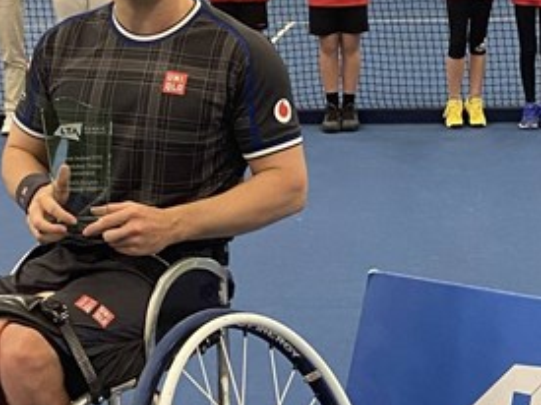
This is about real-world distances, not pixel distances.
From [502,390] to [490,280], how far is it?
1945mm

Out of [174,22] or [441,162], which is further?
[441,162]

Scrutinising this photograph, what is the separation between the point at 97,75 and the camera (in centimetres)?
250

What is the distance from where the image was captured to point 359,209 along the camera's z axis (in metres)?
5.57

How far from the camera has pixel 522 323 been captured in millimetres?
2579

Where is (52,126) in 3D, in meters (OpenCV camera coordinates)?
(-0.45, -0.16, 2.61)

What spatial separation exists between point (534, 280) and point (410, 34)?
273 inches

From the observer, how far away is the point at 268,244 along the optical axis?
16.7 ft

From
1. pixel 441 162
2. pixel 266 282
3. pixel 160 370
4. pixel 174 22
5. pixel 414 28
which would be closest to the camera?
pixel 160 370

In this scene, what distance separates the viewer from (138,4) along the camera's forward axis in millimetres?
2475

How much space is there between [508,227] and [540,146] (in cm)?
161

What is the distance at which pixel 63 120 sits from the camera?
232 centimetres

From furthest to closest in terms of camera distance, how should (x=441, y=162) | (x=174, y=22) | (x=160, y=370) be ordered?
1. (x=441, y=162)
2. (x=174, y=22)
3. (x=160, y=370)

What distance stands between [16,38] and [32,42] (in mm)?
3104

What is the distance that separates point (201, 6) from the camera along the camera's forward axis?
2569 mm

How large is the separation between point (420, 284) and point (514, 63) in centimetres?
704

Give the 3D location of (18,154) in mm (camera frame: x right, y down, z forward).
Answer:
(-524, -100, 2660)

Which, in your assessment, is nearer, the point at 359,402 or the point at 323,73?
the point at 359,402

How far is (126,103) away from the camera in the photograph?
8.06 ft

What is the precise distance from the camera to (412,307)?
2730mm

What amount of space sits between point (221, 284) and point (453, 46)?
4.97 m

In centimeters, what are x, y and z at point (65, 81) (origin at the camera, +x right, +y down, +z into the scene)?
(-40, -24, 252)

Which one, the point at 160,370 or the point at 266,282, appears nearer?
the point at 160,370
